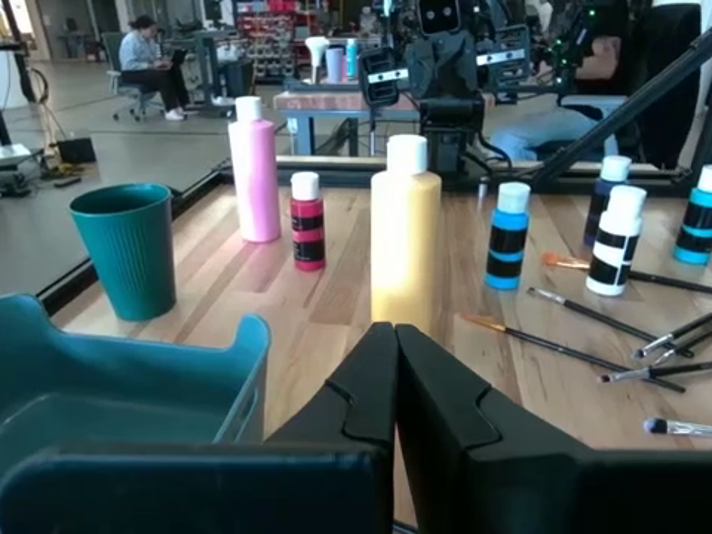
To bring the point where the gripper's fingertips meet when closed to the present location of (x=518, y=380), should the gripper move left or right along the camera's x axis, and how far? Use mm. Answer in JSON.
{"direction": "right", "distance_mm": 110}

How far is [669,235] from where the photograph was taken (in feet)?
1.905

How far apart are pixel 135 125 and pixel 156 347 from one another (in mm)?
5765

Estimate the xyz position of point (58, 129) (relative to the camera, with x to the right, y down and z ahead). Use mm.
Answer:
(-2928, -1349, 4664)

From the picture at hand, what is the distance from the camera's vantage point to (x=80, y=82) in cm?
520.3

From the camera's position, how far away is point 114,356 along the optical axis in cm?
31.7

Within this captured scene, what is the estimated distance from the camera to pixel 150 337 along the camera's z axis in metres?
0.406

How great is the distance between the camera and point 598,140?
0.680 metres

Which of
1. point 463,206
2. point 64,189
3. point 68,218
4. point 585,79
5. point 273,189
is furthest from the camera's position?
point 64,189

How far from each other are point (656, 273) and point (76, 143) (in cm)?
481.0

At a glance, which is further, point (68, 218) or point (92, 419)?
point (68, 218)

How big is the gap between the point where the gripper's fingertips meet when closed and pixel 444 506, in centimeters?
4.4

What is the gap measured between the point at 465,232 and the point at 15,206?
12.370ft

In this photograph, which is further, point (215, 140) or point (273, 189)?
point (215, 140)

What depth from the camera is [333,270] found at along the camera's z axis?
512 millimetres

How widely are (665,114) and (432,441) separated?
7.579ft

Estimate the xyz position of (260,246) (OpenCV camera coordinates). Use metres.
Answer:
(-0.114, -0.023, 0.569)

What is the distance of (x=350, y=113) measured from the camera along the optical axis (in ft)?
5.666

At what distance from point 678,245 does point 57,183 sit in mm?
4358

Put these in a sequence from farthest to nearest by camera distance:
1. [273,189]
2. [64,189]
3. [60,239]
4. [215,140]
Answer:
[215,140] > [64,189] > [60,239] > [273,189]

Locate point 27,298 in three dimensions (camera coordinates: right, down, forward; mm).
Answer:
(-219, 21, 315)

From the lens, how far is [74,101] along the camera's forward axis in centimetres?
506.4

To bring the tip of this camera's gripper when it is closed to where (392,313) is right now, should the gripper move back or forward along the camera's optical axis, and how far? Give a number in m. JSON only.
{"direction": "forward", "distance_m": 0.264}

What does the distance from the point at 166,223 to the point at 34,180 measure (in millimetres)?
4286

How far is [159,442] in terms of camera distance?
0.988 ft

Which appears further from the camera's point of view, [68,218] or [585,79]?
[68,218]

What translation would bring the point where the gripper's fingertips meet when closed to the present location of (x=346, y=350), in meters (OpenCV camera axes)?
(-0.017, 0.048, 0.279)
